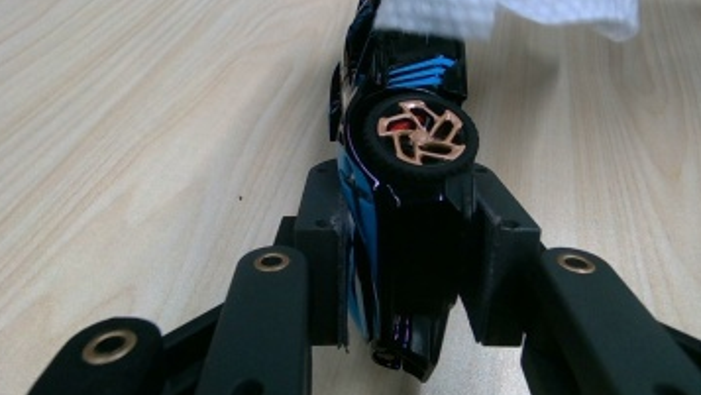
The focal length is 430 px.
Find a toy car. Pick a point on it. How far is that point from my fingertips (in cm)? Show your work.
Where the fingertips would meet: at (395, 193), depth ≈ 11.4 cm
Toy car: at (403, 132), depth ≈ 7.3 cm
Forward = object depth − fingertip depth = 7.3 − 11.4 = -4.1 cm
Right of the fingertips ≈ -0.2 cm
Down from the fingertips ≈ -1.3 cm
Distance = √(forward² + right² + down²) = √((-4.1)² + (-0.2)² + (-1.3)²) = 4.3 cm
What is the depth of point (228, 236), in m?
0.138
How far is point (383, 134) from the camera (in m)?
0.072
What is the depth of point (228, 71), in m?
0.192
